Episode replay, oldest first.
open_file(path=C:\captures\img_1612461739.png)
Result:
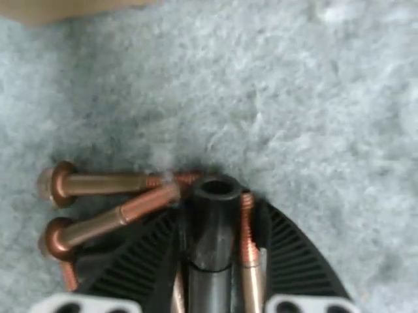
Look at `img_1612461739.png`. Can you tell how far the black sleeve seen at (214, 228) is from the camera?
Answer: It's 99mm away.
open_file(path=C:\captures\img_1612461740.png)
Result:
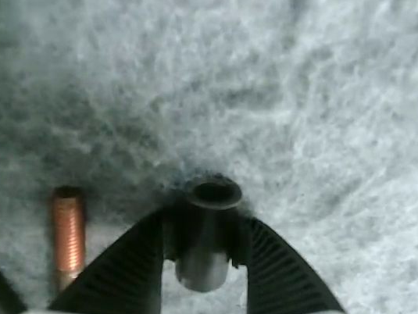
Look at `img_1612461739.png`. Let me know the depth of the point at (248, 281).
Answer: Its depth is about 115mm.
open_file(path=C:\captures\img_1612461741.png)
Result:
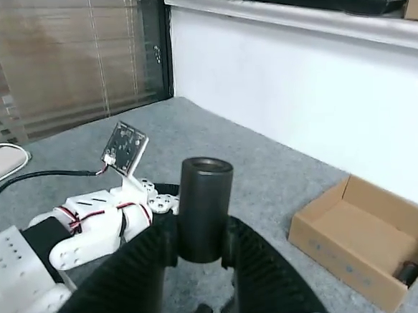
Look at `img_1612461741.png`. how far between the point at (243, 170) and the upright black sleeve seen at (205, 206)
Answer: ~488mm
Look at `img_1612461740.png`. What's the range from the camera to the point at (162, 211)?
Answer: It's 106mm away.
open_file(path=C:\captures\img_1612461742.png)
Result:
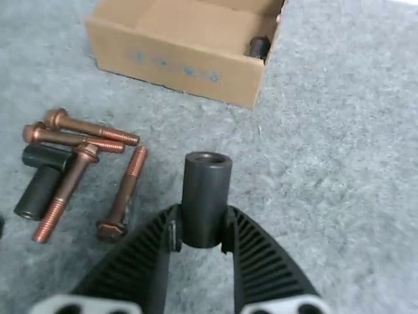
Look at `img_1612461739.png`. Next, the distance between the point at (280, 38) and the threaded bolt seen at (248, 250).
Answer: I'd say 78mm.
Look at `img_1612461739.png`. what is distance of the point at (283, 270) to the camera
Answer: Roughly 87mm.
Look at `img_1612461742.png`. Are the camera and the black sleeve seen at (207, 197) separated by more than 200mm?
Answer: No.
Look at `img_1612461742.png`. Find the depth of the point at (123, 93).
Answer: Roughly 264mm.
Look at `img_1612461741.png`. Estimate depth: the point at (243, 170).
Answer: The camera is 590mm from the point at (243, 170).
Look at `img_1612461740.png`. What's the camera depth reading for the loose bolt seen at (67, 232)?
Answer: Approximately 108mm.
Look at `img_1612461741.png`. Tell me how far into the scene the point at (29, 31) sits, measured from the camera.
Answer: Its depth is about 616mm.
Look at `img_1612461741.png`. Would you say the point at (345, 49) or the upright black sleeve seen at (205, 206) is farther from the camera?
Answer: The point at (345, 49) is further.
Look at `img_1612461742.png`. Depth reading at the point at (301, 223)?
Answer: About 204mm from the camera.
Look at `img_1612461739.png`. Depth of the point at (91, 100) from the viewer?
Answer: About 123mm from the camera.
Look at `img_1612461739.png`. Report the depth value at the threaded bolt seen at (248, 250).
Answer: Close to 111mm.
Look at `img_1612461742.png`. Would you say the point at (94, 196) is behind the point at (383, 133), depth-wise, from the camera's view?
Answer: No.
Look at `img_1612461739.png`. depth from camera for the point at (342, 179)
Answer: 111mm.
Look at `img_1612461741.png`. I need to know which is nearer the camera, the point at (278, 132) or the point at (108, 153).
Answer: The point at (108, 153) is in front.
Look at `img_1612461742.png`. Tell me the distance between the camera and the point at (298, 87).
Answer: It's 280mm away.
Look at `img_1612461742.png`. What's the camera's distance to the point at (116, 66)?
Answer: Around 265mm.
